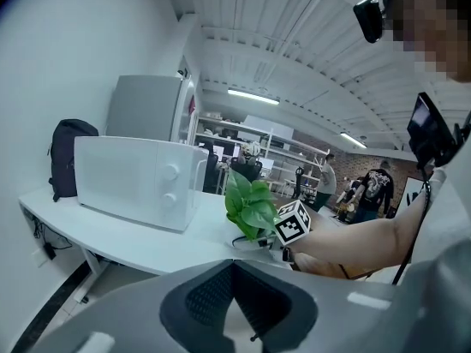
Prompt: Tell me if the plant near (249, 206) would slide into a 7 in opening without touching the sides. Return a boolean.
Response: True

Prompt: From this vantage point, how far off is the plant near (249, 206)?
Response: 27.9 cm.

